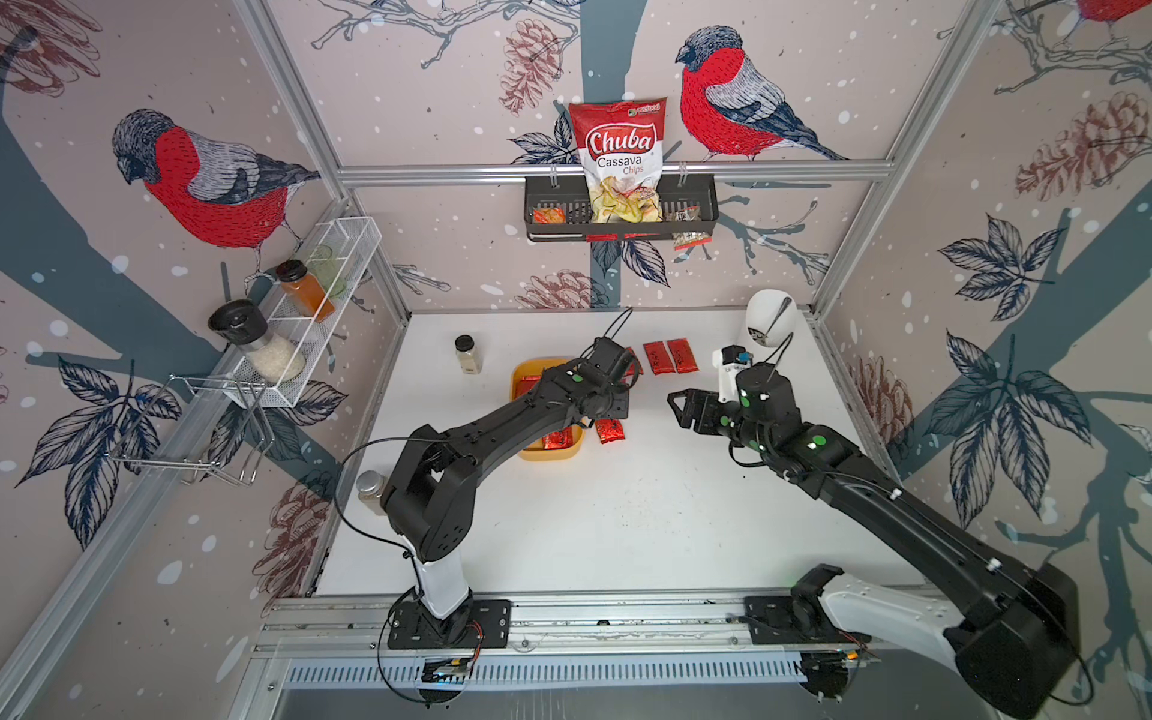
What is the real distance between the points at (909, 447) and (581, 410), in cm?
77.6
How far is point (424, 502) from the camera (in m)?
0.484
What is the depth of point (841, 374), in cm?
114.2
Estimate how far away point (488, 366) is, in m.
1.105
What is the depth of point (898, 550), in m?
0.475
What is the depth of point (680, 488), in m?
0.902
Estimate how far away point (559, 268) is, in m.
1.186
